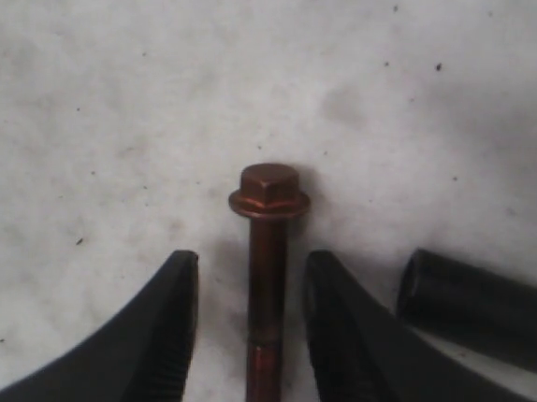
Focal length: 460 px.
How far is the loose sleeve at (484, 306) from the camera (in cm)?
10.5
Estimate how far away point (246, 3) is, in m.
0.116
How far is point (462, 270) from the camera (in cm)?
10.2
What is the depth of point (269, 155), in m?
0.121
